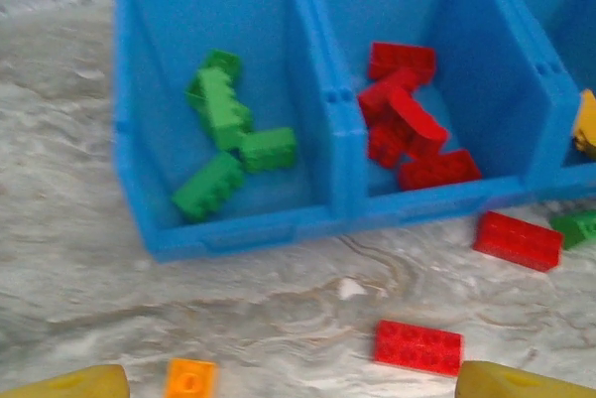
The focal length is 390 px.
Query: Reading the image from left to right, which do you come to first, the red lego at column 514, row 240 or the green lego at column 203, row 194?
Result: the green lego
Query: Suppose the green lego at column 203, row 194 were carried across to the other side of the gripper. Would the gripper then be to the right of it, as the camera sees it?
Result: no
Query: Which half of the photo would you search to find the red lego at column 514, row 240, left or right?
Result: right
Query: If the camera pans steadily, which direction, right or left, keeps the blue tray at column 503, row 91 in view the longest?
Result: right
